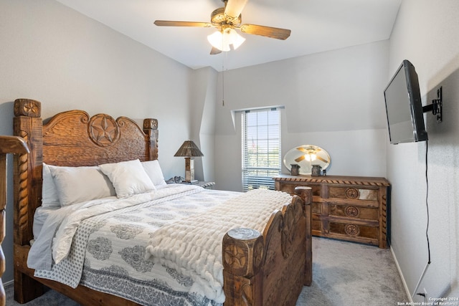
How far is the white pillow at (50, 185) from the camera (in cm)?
203.1
